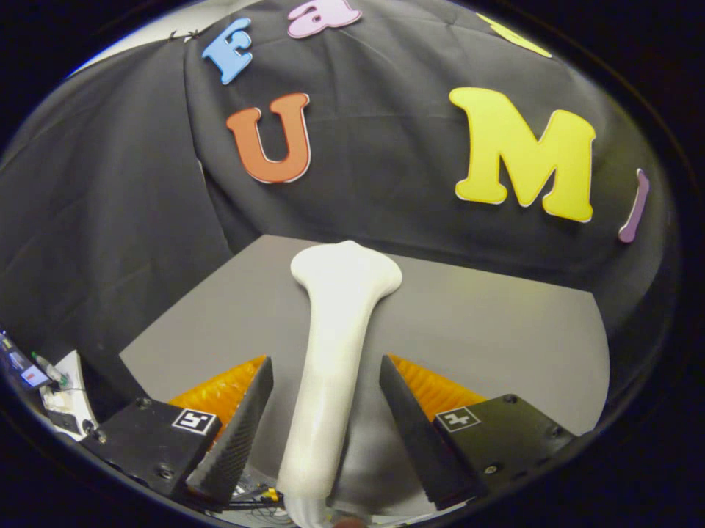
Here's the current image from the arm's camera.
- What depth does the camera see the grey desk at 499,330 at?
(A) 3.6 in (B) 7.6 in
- (B) 7.6 in
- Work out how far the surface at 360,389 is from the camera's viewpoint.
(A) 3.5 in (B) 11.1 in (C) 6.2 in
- (C) 6.2 in
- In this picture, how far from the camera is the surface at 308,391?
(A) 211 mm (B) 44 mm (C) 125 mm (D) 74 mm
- (C) 125 mm
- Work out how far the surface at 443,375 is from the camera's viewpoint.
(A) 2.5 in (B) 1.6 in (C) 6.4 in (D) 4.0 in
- (C) 6.4 in
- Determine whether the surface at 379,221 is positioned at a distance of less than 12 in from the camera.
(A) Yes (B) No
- (B) No
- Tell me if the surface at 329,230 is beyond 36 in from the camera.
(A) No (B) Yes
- (A) No
